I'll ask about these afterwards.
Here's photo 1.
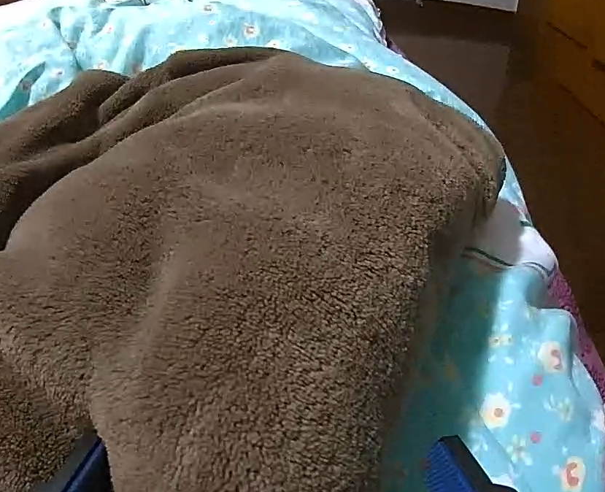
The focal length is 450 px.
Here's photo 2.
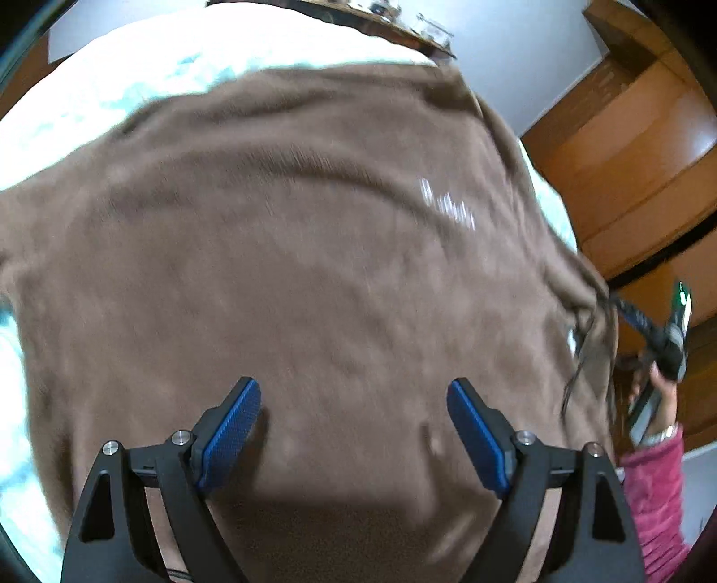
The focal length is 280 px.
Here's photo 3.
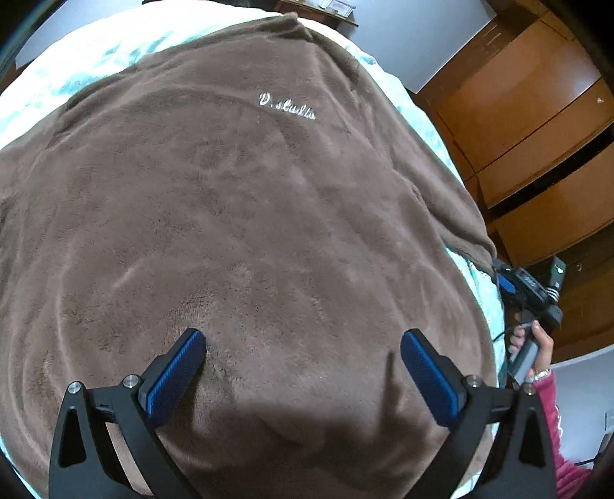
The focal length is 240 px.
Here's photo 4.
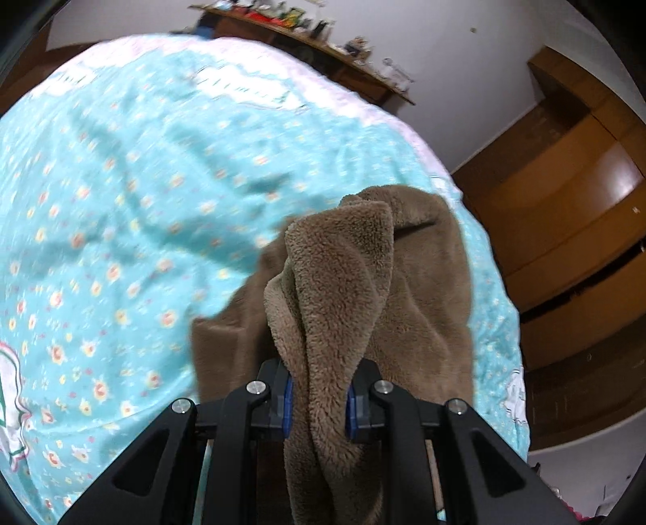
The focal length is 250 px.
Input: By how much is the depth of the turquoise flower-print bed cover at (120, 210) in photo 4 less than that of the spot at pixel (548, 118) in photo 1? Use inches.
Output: 60.0 inches.
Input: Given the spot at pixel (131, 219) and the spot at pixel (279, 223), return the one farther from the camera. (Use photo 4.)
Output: The spot at pixel (279, 223).
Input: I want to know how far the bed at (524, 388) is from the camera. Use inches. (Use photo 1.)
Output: 6.5 inches.
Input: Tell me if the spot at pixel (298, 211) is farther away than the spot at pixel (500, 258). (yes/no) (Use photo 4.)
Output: No.
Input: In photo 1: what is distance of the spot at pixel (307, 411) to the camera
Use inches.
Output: 3.7 inches.
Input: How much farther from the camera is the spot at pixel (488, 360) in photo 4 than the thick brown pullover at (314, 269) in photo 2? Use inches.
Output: 7.6 inches.
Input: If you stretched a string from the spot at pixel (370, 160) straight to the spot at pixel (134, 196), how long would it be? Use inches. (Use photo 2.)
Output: 7.3 inches.
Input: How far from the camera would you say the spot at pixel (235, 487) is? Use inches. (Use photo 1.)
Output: 3.2 inches.
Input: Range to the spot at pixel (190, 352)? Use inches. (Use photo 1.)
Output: 3.9 inches.
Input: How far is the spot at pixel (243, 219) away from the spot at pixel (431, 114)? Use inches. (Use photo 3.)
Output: 97.7 inches.
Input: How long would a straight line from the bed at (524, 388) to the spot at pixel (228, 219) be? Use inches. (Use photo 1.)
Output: 5.4 inches.
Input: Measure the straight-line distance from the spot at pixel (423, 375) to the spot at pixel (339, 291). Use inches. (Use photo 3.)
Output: 3.5 inches.
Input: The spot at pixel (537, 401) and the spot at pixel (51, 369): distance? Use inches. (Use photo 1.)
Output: 7.0 inches.
